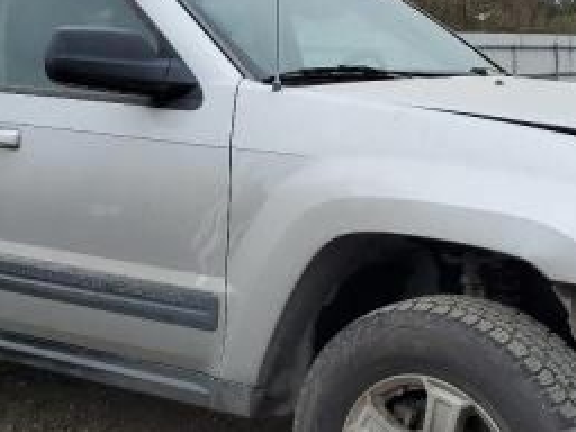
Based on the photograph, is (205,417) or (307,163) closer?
(307,163)

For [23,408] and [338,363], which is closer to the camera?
[338,363]

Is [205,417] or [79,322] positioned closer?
[79,322]

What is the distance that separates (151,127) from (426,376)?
114 centimetres

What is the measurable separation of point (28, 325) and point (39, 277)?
0.22 meters

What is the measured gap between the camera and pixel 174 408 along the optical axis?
4.95 metres

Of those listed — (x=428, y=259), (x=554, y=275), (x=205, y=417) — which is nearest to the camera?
(x=554, y=275)

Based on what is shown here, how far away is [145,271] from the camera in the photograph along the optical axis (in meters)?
3.57

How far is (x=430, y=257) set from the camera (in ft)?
11.2

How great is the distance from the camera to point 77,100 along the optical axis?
3740 mm

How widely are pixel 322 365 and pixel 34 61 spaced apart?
1.53m

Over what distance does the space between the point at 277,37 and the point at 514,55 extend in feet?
102

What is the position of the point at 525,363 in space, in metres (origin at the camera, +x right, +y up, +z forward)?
(0.55, -0.34, 2.82)

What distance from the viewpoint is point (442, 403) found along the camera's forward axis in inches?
116

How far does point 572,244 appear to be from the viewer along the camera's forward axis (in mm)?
2752

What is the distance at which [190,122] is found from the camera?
137 inches

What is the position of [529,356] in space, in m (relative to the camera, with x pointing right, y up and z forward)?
(0.57, -0.33, 2.83)

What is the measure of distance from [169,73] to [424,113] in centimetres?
77

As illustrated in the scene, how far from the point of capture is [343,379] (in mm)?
3085

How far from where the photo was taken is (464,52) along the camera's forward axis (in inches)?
178

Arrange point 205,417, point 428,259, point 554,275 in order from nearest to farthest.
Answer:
point 554,275, point 428,259, point 205,417

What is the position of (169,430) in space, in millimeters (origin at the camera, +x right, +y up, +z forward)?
(-457, -832, 4684)

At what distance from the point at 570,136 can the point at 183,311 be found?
122 cm
